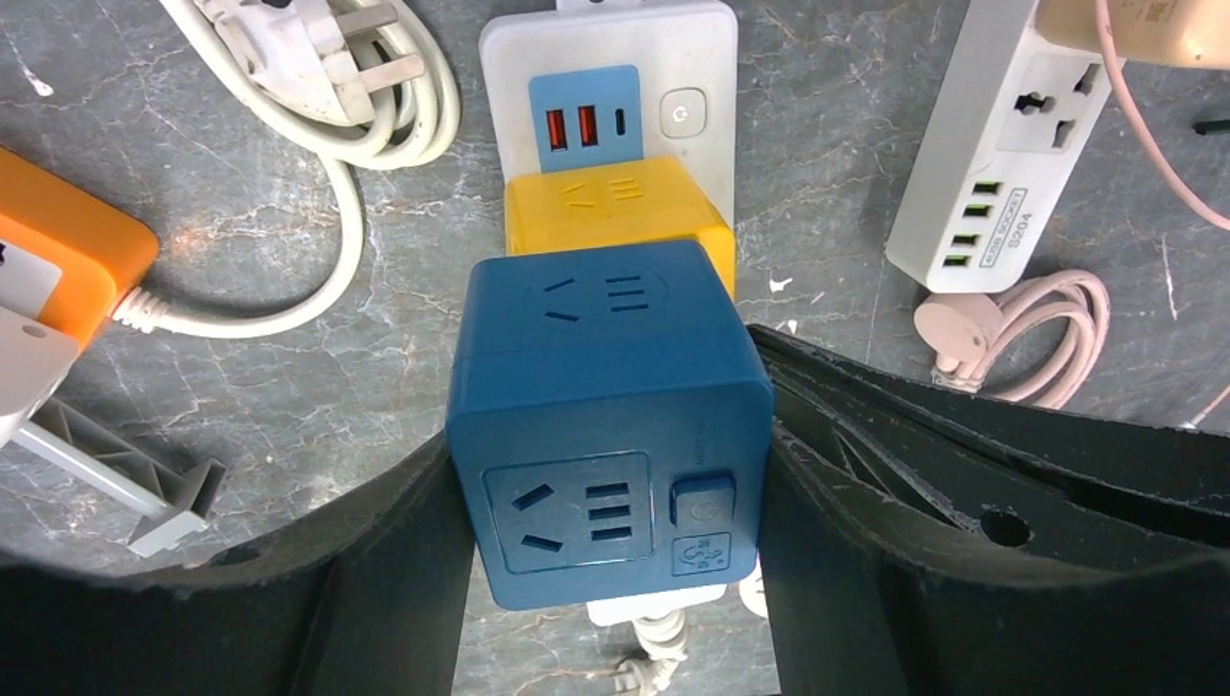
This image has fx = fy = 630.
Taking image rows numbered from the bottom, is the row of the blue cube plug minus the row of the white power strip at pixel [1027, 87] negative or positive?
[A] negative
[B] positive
[A]
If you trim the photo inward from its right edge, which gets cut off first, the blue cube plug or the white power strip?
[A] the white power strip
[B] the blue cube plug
[A]
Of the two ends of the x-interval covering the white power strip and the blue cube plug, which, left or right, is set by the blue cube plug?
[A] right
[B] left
[B]
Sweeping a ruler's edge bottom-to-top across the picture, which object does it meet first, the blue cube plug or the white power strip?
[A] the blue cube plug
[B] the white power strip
[A]
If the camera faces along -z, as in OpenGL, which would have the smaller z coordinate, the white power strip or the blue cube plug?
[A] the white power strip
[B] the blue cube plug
[A]
